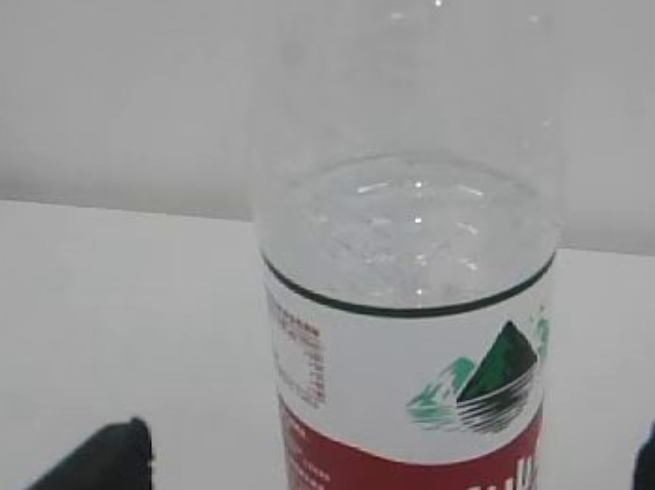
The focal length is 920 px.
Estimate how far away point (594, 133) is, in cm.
40.5
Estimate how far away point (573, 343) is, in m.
0.361
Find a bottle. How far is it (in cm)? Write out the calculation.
Position in the image: (422, 330)
Endpoints: (266, 272), (551, 272)
Apparent size = 551 - 266 = 285 px
Physical size ≈ 5.7 cm
Distance from the camera = focal length * physical size / apparent size = 920 * 5.7 / 285 = 18.4 cm
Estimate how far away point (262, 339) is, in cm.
36.9
